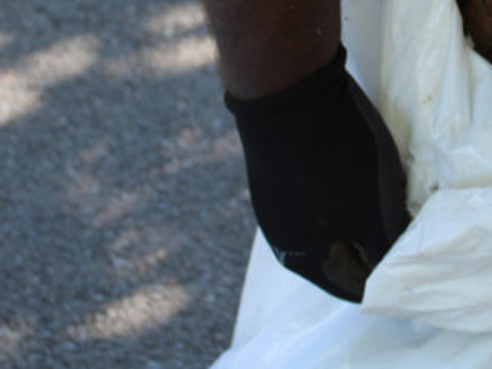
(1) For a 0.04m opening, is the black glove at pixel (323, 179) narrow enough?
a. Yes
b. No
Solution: b
